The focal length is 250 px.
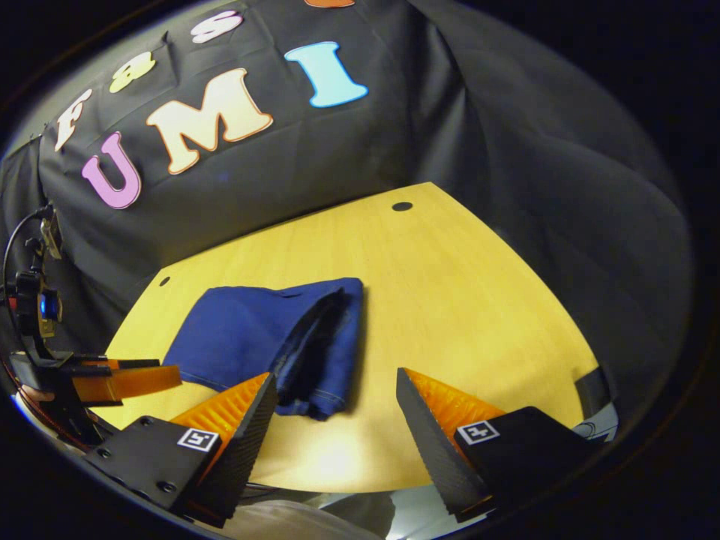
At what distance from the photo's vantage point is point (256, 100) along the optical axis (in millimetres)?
504

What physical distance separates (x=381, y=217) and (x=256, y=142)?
46.6cm

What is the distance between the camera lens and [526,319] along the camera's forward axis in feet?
0.90

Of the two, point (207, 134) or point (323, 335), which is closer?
point (323, 335)

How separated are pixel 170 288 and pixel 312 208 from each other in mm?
588

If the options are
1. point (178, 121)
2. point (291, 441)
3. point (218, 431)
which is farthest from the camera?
point (178, 121)

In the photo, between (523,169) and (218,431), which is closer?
(218,431)

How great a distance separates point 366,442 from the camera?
0.21 m

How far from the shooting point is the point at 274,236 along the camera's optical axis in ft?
2.30

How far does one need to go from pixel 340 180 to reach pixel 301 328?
1.921 feet

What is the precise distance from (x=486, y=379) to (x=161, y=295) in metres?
0.91

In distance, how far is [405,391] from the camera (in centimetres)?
12.4

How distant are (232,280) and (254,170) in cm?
39.8

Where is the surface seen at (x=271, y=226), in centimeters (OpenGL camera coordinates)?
(-30.4, 17.6, -78.8)

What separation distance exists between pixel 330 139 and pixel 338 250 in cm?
41.0

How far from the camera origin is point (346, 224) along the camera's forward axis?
0.63m

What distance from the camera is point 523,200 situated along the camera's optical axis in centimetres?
70.9

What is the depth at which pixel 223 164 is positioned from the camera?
0.61 meters

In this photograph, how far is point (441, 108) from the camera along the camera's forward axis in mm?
626

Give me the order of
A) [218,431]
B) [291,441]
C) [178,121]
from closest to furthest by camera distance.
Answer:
[218,431] → [291,441] → [178,121]

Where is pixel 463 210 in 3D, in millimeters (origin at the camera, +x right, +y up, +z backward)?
(263, 170, -553)

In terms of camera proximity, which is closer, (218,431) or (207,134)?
(218,431)

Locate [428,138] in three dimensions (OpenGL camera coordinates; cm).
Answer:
(24.8, 50.9, -68.9)
